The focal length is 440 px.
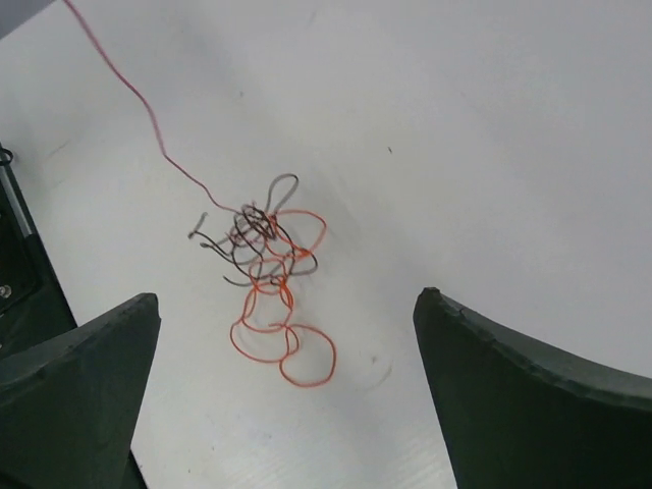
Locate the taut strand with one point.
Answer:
[149,113]

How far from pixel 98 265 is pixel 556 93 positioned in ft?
1.563

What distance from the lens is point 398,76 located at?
447 millimetres

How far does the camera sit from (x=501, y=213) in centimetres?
39.8

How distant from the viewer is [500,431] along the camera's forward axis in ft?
0.307

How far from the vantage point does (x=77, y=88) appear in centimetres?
50.5

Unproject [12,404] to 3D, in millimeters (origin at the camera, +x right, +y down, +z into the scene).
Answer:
(-51, 26, 67)

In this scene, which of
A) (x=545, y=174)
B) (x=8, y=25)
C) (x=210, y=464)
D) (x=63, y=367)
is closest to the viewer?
(x=63, y=367)

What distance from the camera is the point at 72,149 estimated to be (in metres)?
0.483

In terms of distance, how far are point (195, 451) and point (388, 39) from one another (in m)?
0.443

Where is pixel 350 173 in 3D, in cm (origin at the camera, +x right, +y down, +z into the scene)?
(2.3, -6.8, 42.7)

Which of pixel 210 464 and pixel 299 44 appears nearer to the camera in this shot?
pixel 210 464

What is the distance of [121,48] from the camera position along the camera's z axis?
0.510 metres

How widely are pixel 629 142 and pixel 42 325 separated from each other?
0.582 metres

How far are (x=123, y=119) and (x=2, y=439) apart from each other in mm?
487

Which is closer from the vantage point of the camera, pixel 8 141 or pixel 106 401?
pixel 106 401

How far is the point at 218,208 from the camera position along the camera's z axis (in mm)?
436

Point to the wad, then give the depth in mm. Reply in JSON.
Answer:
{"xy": [270, 270], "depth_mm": 412}

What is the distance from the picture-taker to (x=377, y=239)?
40.6 cm
